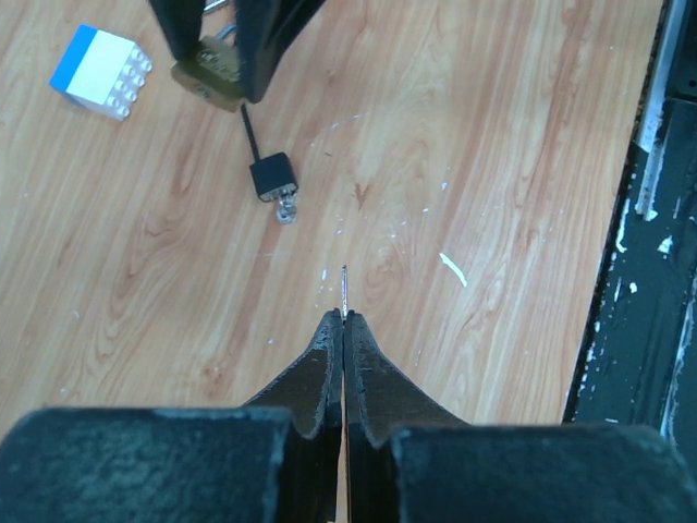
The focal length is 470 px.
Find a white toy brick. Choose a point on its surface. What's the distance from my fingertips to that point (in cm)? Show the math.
Where the fingertips would meet: pixel (345, 321), depth ≈ 14.9 cm
White toy brick: pixel (105, 65), depth ≈ 41.0 cm
Forward = object depth - fingertip depth = 41.0 - 14.9 = 26.1 cm
Right of the fingertips ≈ -21.3 cm
Down from the fingertips ≈ -19.3 cm
Distance = √(forward² + right² + down²) = √(26.1² + (-21.3)² + (-19.3)²) = 38.8 cm
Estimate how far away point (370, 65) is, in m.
0.423
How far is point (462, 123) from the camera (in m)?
0.406
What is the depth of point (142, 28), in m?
0.450
